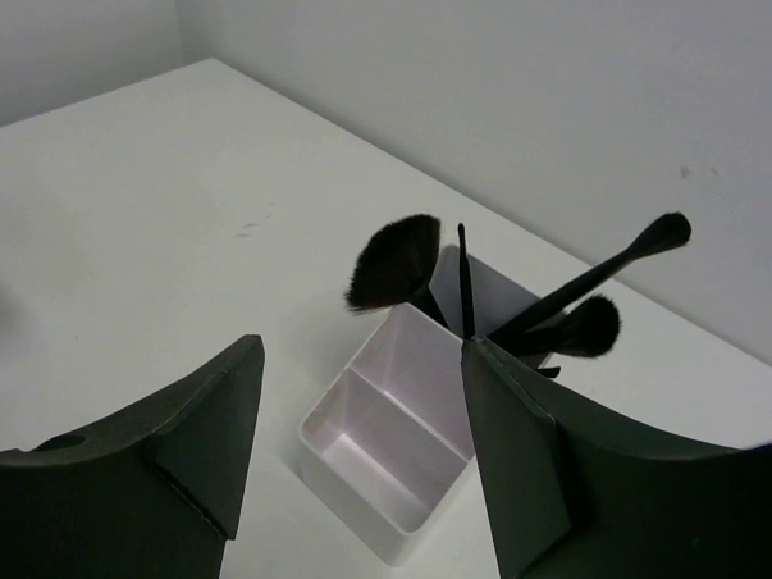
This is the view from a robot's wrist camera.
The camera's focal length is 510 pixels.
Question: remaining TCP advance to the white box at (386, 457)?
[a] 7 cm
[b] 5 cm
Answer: [b] 5 cm

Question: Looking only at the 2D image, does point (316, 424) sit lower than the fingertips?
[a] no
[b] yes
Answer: [b] yes

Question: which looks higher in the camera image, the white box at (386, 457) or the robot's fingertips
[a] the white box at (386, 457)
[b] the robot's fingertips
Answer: [b] the robot's fingertips

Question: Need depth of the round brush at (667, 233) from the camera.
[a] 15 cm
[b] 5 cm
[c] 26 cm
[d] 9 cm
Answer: [c] 26 cm

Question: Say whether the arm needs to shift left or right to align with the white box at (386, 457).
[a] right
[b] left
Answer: [a] right

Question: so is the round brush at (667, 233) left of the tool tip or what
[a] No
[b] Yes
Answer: [a] No

